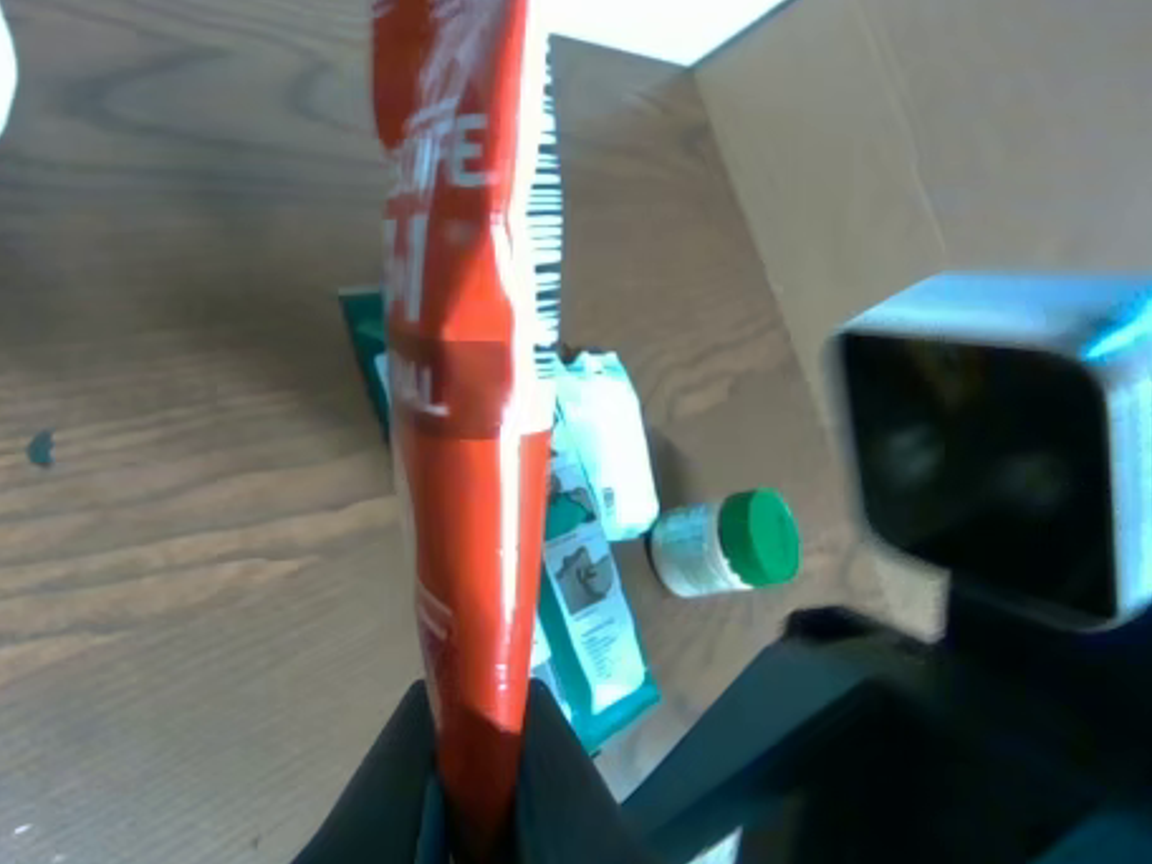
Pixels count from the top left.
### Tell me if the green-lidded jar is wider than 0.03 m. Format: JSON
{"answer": true}

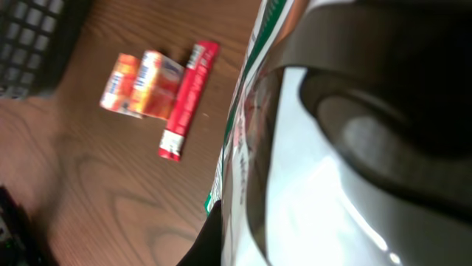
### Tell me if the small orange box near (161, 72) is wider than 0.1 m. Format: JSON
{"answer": false}

